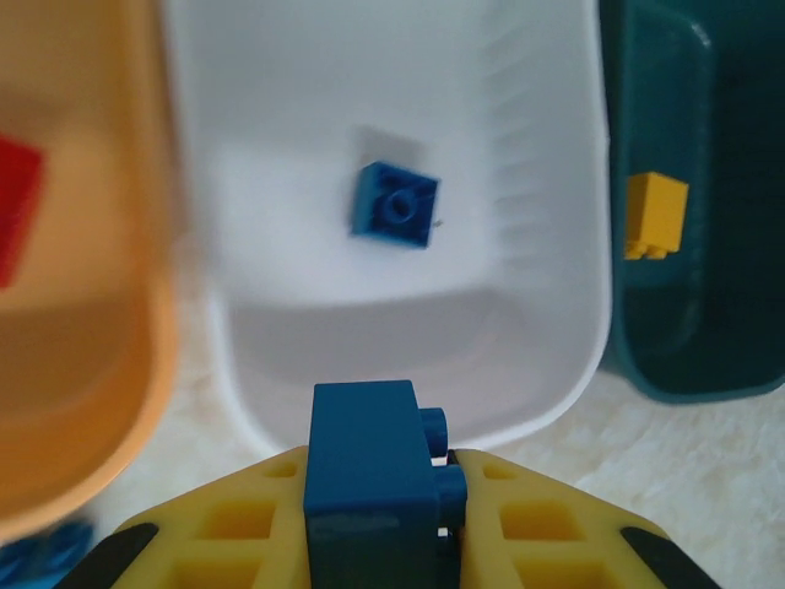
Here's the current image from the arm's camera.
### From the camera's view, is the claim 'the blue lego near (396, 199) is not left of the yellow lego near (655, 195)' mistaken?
yes

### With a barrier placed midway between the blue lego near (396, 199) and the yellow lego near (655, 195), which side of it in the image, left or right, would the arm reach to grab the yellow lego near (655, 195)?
right

